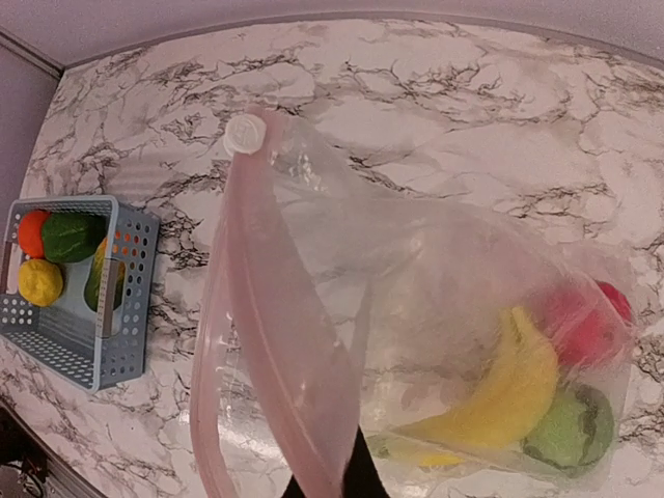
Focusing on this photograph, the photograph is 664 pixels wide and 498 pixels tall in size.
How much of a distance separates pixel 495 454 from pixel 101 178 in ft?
1.925

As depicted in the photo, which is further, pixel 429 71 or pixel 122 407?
pixel 122 407

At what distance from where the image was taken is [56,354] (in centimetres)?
36.8

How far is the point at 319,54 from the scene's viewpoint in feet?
1.243

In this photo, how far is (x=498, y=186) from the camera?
30.0 cm

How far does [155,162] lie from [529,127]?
439 millimetres

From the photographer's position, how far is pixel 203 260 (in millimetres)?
373

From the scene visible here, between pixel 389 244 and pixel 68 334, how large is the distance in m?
0.463

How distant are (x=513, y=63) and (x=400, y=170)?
180 millimetres

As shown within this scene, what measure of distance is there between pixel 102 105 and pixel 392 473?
2.154 ft

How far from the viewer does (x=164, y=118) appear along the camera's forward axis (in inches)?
17.00

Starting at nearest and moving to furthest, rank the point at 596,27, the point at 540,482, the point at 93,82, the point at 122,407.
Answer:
1. the point at 540,482
2. the point at 596,27
3. the point at 122,407
4. the point at 93,82

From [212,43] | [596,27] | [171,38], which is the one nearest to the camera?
[596,27]

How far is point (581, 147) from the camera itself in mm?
281

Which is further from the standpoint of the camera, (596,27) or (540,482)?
(596,27)

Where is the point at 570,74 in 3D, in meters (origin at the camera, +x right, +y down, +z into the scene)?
(0.267, -0.186, 0.292)

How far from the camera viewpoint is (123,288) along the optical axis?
1.117 ft

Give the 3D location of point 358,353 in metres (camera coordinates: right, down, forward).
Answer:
(0.031, 0.094, 0.305)

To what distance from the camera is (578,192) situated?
27.7 centimetres

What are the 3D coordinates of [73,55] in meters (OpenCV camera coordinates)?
(-0.533, -0.405, 0.555)

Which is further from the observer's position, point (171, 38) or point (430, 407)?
point (171, 38)

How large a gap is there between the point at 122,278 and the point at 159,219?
8.5 cm

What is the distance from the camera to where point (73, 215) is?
1.277 feet
